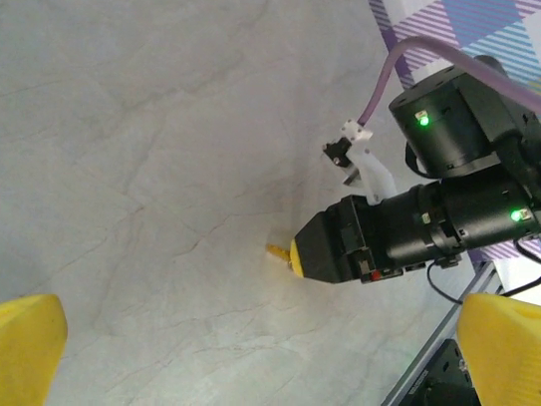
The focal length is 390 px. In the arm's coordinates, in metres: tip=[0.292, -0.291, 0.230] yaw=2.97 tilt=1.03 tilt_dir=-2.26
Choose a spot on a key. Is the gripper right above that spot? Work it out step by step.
Key: pixel (274, 250)
Where the gripper would land: (48, 325)
Gap right in the image: about 0.183 m
Gap up in the image: about 0.065 m
Image right, in the arm's axes = (cos(yaw), sin(yaw)) = (cos(2.97), sin(2.97)) = (-0.985, 0.171)
Image up, in the arm's axes = (-sin(yaw), cos(yaw)) = (-0.171, -0.985)
Move = gap right * image right + gap up * image up = 0.183 * (-0.985, 0.171) + 0.065 * (-0.171, -0.985) = (-0.191, -0.033) m
Target = tip + move = (0.292, -0.291) + (-0.191, -0.033) = (0.101, -0.324) m
Length of the move = sqrt((-0.191)^2 + (-0.033)^2) = 0.194 m
Lined up (within 0.02 m)? 0.194 >= 0.02, so no
